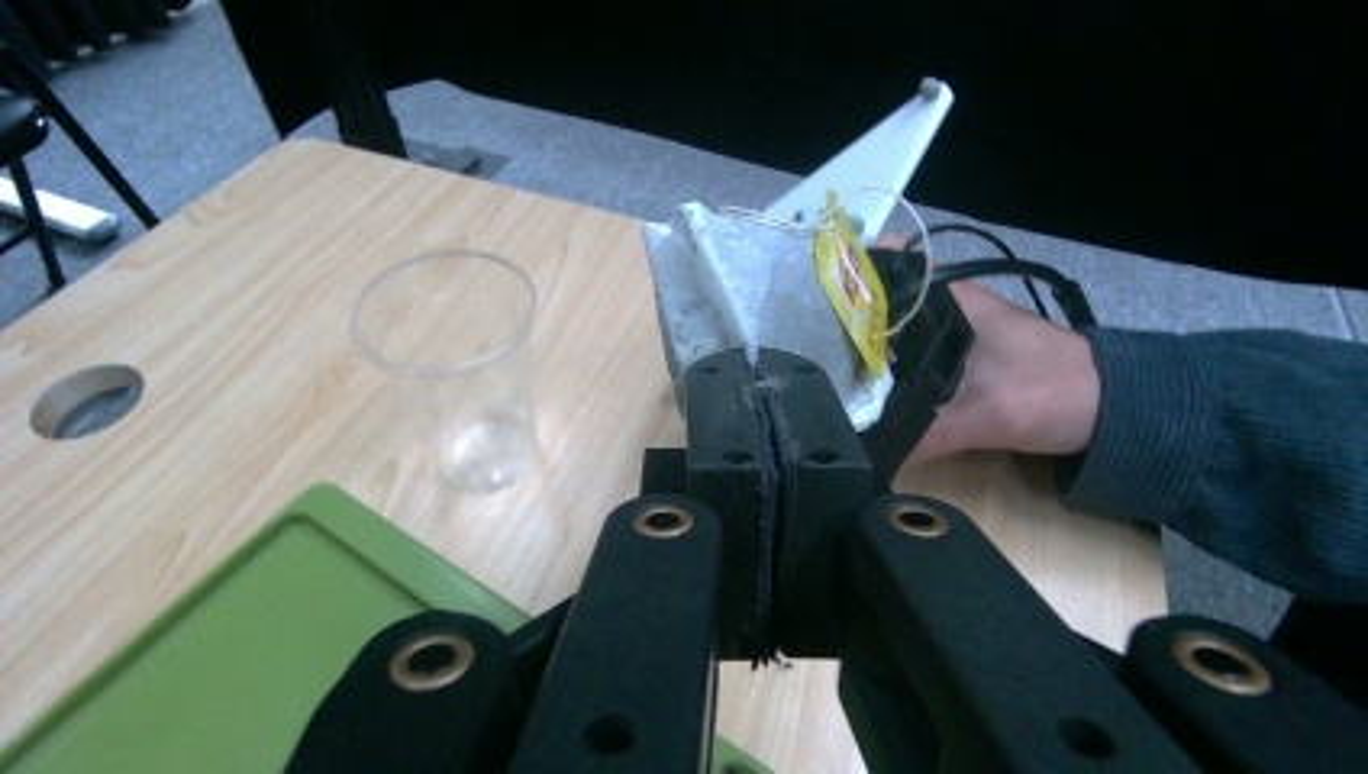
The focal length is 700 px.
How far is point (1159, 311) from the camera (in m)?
1.36
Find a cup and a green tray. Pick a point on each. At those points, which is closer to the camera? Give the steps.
Cup: at (443, 314), depth ≈ 30.8 cm
Green tray: at (198, 701), depth ≈ 14.8 cm
Comparison: 14.8 < 30.8
Answer: green tray
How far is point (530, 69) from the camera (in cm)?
135.7
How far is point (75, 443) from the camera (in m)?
0.34
